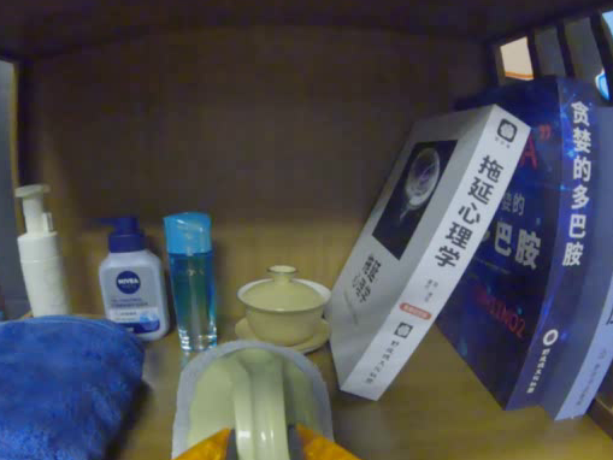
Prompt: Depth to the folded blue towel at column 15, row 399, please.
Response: 150 millimeters

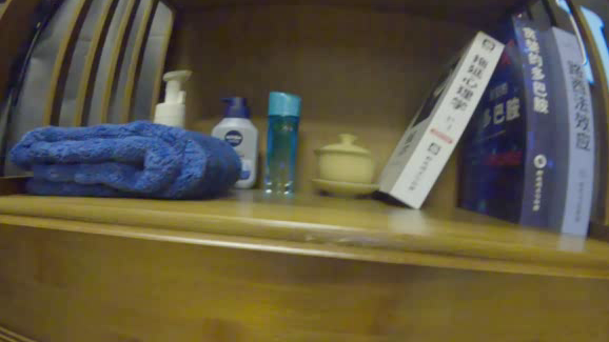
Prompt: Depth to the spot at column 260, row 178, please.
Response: 469 millimeters

